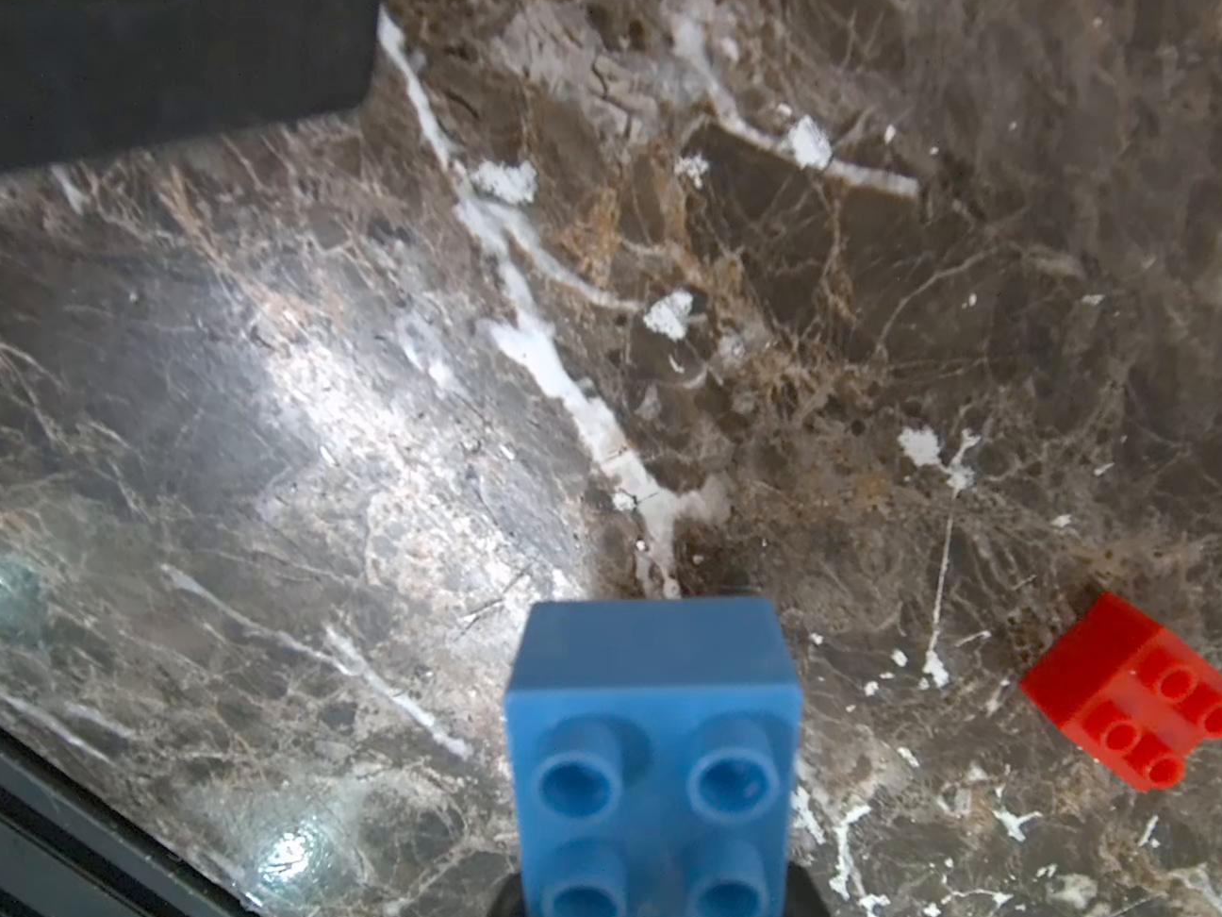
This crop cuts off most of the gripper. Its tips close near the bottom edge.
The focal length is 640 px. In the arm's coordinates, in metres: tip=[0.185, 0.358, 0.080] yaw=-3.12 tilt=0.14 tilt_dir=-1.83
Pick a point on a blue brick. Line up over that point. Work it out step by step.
Blue brick: pixel (651, 701)
Spot straight below the gripper: (662, 906)
Error right in the image ≈ -0.002 m
Error up in the image ≈ 0.042 m
Image right, in the arm's axes = (cos(yaw), sin(yaw)) = (cos(-3.12), sin(-3.12)) = (-1.000, -0.022)
Image up, in the arm's axes = (-sin(yaw), cos(yaw)) = (0.022, -1.000)
Move = error right * image right + error up * image up = -0.002 * (-1.000, -0.022) + 0.042 * (0.022, -1.000) = (0.003, -0.042) m
Target = tip + move = (0.185, 0.358) + (0.003, -0.042) = (0.188, 0.316) m
Length of the move = sqrt(0.003^2 + (-0.042)^2) = 0.042 m
Lined up before the move (within 0.02 m)? 0.042 >= 0.02, so no
